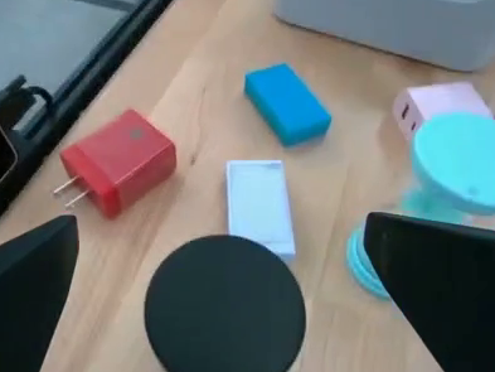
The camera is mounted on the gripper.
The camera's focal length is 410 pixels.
Before approaching the round black cap @ (224, 304), how far must I move horizontally and vertically to be lined up? Answer in a sentence.
=> Translate 0.0 centimetres left and 2.2 centimetres down.
